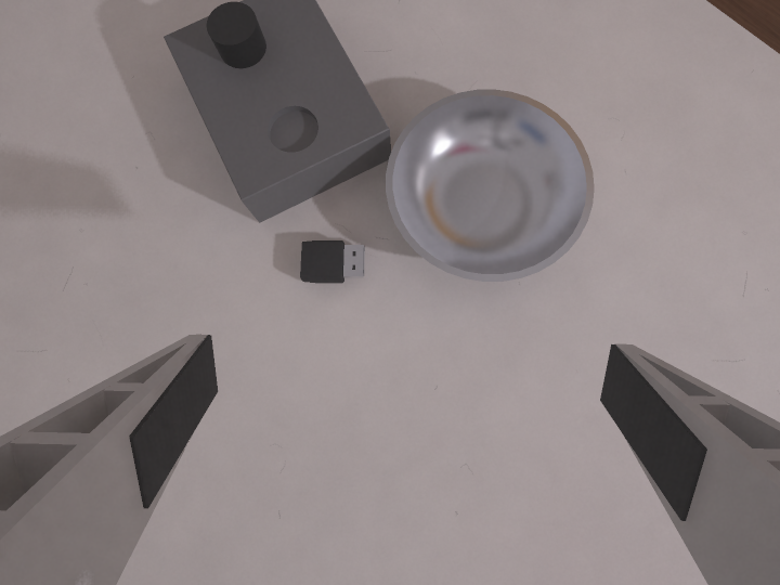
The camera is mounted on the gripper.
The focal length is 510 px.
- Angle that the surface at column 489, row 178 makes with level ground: 0 deg
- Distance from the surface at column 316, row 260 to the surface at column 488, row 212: 7.8cm
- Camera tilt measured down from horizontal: 77 deg
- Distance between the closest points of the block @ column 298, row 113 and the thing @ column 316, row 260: 2.0cm
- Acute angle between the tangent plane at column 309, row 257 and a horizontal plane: 3 deg
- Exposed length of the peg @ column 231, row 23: 1.5cm
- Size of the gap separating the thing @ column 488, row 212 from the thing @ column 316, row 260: 2.0cm
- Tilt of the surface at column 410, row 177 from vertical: 40 deg
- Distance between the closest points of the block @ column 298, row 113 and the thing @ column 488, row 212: 0.4cm
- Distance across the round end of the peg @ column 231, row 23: 2.1cm
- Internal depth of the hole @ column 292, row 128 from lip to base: 0.4cm
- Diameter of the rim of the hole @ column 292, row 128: 2.2cm
